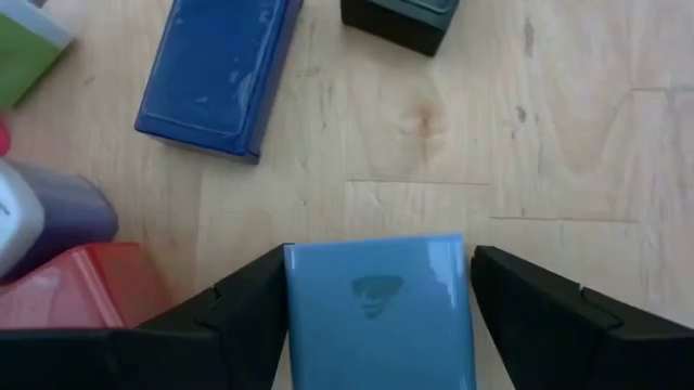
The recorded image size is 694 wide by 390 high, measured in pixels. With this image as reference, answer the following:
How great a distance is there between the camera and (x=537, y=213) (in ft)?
0.374

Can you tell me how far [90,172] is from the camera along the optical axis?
0.368 ft

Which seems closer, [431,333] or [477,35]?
[431,333]

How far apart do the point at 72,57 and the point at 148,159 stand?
4.4 cm

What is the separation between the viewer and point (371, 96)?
0.381 ft

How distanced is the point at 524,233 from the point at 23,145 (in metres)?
0.166

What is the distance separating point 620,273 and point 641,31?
0.084 metres

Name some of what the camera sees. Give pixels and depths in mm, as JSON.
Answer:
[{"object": "black block", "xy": [400, 23], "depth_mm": 107}, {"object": "darker blue flat block", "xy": [222, 69], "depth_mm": 99}, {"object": "red block", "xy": [76, 286], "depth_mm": 84}, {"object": "light blue glossy rectangular block", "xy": [380, 315], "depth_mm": 79}]

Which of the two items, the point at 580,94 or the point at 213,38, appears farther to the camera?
the point at 580,94

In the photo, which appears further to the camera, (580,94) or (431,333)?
(580,94)

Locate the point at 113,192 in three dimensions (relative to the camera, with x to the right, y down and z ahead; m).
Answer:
(-0.076, -0.001, 0.112)

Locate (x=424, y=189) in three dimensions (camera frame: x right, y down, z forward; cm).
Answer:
(2.5, -0.2, 11.4)

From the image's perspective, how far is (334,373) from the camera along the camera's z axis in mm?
78

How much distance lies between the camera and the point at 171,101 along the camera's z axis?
98 mm

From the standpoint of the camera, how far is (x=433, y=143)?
0.115 meters

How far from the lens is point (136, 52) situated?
0.116m

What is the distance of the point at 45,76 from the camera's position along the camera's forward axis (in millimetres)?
114

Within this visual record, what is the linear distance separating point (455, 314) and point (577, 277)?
60 mm
